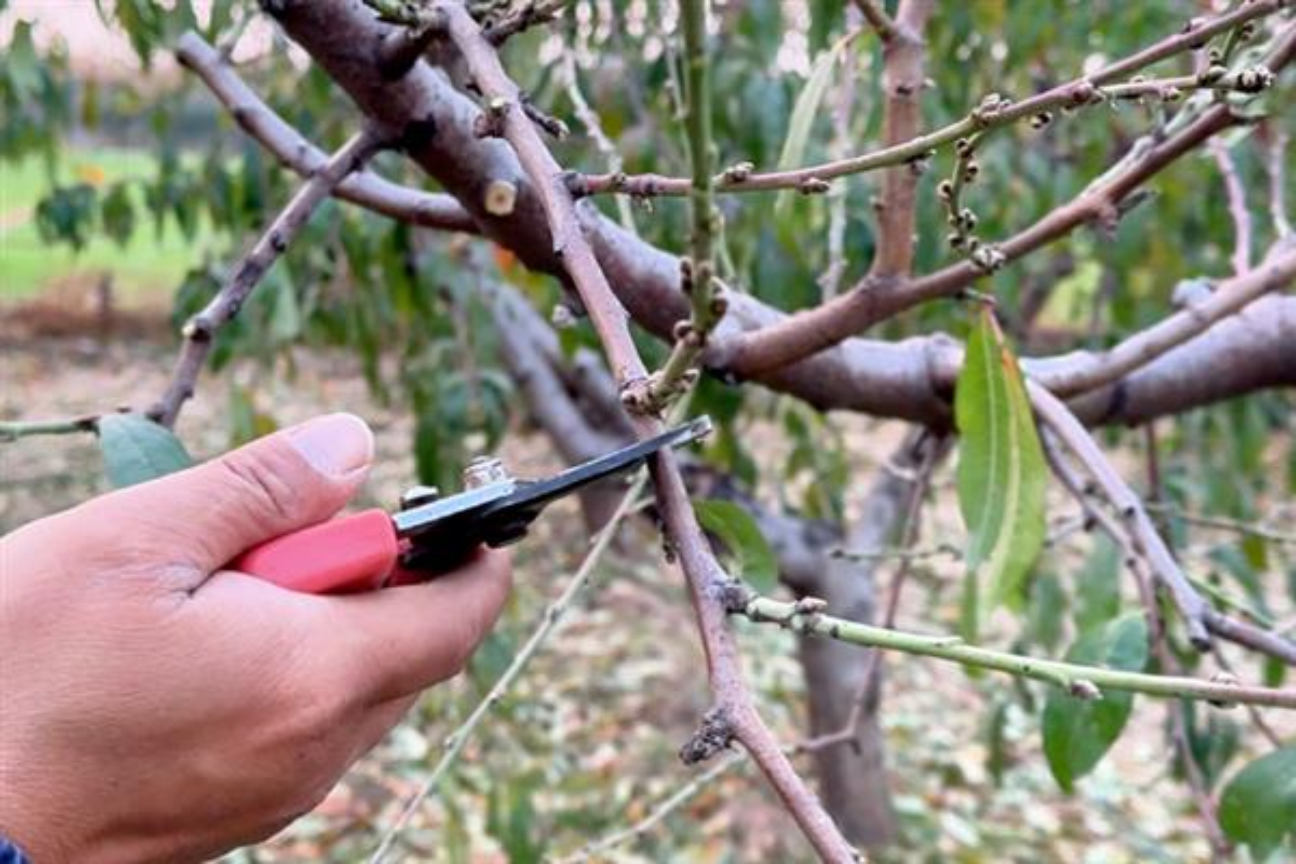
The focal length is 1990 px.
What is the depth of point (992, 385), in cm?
60.3
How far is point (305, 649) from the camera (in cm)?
50.8
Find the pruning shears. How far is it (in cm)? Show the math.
Location: (437, 525)
Opposite edges: (234, 569), (709, 430)
Span in pixels = sqrt((709 - 234)**2 + (569 - 430)**2) = 495 px
Physical span ~ 13.0 cm
Depth = focal length * physical span / span in pixels = 1990 * 13.0 / 495 = 52.3 cm
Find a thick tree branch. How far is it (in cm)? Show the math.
Location: (309, 154)
Opposite edges: (176, 57), (476, 232)
Span in pixels = sqrt((476 - 176)**2 + (232 - 57)**2) = 347 px
Physical span ~ 12.2 cm
Depth = focal length * physical span / span in pixels = 1990 * 12.2 / 347 = 70.0 cm
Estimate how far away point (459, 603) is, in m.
0.535
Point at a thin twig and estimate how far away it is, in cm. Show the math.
Location: (966, 273)
Opposite edges: (737, 372), (1294, 52)
Span in pixels = sqrt((1294 - 737)**2 + (372 - 52)**2) = 642 px
Physical span ~ 20.6 cm
Depth = focal length * physical span / span in pixels = 1990 * 20.6 / 642 = 63.9 cm
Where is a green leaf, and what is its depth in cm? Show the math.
Location: (994, 474)
Opposite edges: (973, 638), (986, 309)
Span in pixels = sqrt((986 - 973)**2 + (638 - 309)**2) = 329 px
Physical span ~ 10.1 cm
Depth = focal length * physical span / span in pixels = 1990 * 10.1 / 329 = 61.1 cm
